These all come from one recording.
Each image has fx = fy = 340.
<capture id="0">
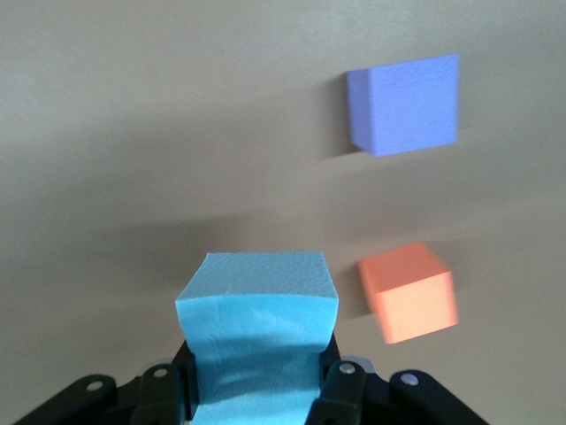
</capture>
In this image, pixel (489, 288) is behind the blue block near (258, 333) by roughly 25 centimetres.
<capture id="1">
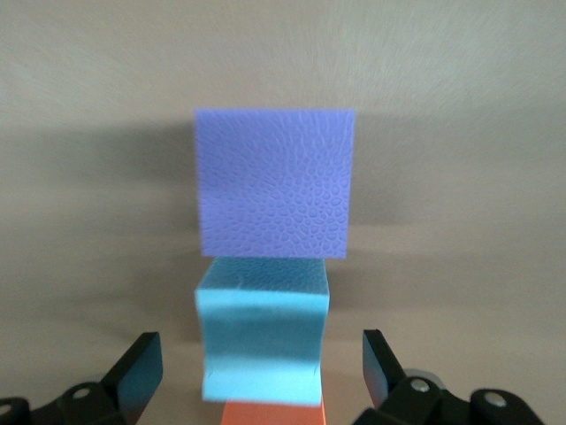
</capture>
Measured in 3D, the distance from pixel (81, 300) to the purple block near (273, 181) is 17 centimetres.
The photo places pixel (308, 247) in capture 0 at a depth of 33 centimetres.
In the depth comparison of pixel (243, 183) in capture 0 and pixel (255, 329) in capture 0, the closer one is pixel (255, 329) in capture 0.
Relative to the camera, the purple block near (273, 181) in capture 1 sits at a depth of 14 centimetres.
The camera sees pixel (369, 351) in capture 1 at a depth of 14 centimetres.
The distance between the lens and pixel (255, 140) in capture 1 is 13 centimetres.
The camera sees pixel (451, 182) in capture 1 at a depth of 19 centimetres.
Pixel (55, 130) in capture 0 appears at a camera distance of 28 centimetres.
